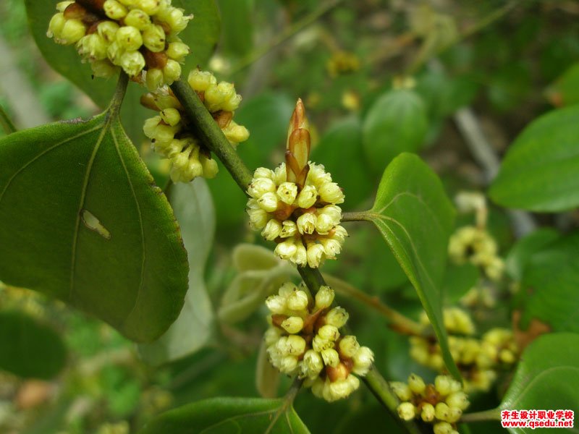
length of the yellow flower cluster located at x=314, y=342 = 0.9in
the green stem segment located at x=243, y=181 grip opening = 0.1in
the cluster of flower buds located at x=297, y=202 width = 0.7in
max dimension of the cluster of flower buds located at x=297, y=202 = 1.1in
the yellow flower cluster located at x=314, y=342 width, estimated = 0.6in
